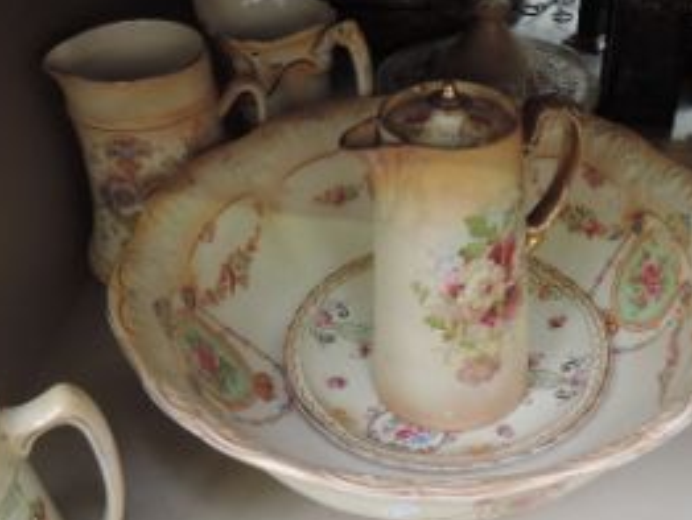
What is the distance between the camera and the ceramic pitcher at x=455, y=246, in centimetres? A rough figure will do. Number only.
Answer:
73
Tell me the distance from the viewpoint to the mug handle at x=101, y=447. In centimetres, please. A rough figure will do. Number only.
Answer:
67
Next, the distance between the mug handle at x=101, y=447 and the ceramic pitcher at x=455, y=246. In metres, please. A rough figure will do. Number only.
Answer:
0.22
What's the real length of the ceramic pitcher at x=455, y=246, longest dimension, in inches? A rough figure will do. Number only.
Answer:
8
